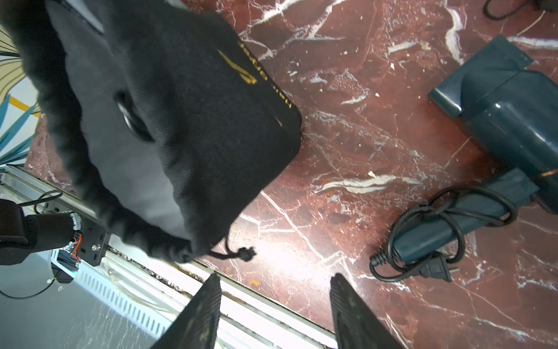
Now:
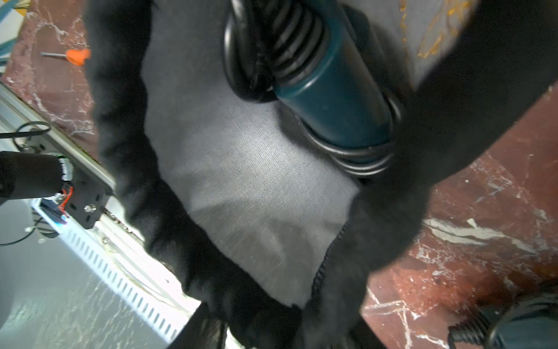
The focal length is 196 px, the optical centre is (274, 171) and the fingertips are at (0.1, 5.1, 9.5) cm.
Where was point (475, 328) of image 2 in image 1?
[383, 250]
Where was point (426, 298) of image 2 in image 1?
[356, 243]
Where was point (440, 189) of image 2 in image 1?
[344, 156]
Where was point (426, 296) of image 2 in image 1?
[356, 241]
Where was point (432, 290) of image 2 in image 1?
[358, 236]
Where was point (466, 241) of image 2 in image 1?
[371, 189]
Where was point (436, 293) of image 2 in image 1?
[362, 237]
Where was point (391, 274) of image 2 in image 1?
[327, 232]
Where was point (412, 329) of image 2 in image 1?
[353, 272]
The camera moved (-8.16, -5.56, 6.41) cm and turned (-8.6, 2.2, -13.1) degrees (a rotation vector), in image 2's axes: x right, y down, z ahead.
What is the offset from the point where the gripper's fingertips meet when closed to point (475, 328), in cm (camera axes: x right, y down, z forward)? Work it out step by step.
Same point in image 1: (383, 250)
Lens distortion: small
Without the rotation = (383, 250) rotated by (8.6, -2.2, 13.1) degrees = (352, 236)
Shift in x = 352 − 475 = -123 px
Pixels from centre = 352 − 274 = 78 px
Depth = (focal length × move right − pixels from centre × move ahead) ÷ shift = (196 × (-8.16) − 78 × 6.41) ÷ (-123) = (-1599.36 − 499.98) ÷ (-123) = -2099.34 ÷ (-123) = 17.1 cm
Right of the camera ≈ 17.6 cm
Down from the camera ≈ 12.8 cm
Offset = (right, down, depth) − fingertips = (17.6, 12.8, 17.1) − (0.1, 5.1, 9.5) = (17.5, 7.7, 7.6) cm
Between the fingers? no
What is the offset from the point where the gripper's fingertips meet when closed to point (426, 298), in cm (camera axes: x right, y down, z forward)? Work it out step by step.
Same point in image 1: (356, 243)
Lens distortion: small
Without the rotation = (356, 243) rotated by (8.6, -2.2, 13.1) degrees = (330, 225)
Shift in x = 330 − 426 = -96 px
Pixels from centre = 330 − 274 = 56 px
Depth = (focal length × move right − pixels from centre × move ahead) ÷ shift = (196 × (-8.16) − 56 × 6.41) ÷ (-96) = (-1599.36 − 358.96) ÷ (-96) = -1958.32 ÷ (-96) = 20.4 cm
Right of the camera ≈ 15.9 cm
Down from the camera ≈ 12.3 cm
Offset = (right, down, depth) − fingertips = (15.9, 12.3, 20.4) − (0.1, 5.1, 9.5) = (15.8, 7.2, 10.9) cm
Between the fingers? no
